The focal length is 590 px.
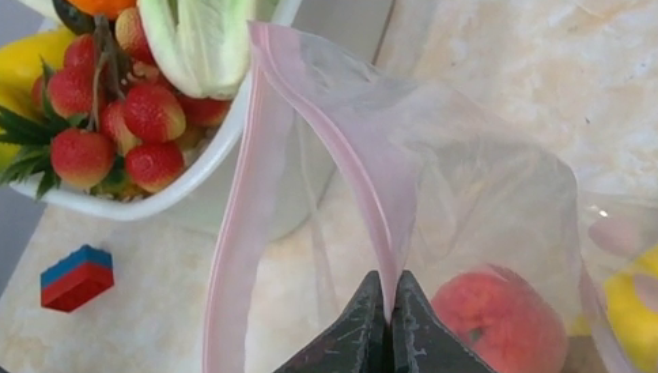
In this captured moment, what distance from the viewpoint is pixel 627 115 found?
39.4cm

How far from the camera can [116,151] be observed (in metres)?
0.425

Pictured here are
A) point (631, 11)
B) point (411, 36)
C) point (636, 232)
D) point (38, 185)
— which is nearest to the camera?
point (636, 232)

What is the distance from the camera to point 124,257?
24.47 inches

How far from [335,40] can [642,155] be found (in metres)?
0.250

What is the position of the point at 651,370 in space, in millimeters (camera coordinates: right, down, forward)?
(168, 96, 284)

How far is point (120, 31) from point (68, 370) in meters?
0.351

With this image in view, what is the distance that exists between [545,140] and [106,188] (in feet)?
1.053

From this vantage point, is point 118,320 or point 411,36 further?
point 118,320

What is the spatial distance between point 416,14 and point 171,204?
11.32 inches

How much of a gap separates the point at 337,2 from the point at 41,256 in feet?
1.501

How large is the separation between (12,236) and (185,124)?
1.567 feet

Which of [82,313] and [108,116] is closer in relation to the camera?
[108,116]

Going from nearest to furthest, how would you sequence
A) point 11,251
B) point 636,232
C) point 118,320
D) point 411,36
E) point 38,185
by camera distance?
point 636,232 < point 38,185 < point 411,36 < point 118,320 < point 11,251

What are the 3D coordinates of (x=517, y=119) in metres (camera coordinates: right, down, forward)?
(0.146, -0.052, 0.441)

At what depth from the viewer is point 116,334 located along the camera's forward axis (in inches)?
23.07

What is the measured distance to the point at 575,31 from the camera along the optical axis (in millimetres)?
442

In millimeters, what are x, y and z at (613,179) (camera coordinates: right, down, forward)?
(196, -5, 383)

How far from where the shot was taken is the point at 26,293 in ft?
2.249

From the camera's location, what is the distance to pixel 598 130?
402 millimetres

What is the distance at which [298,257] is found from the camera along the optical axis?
49.7cm

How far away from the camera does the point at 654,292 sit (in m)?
0.301

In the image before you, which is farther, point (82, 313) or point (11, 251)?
point (11, 251)
